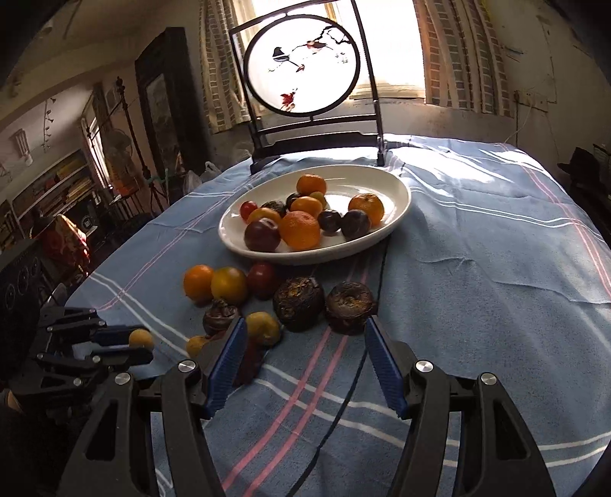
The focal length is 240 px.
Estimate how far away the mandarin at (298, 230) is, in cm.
25.2
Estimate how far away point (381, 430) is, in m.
0.093
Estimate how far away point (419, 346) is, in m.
0.139
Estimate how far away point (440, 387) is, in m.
0.062
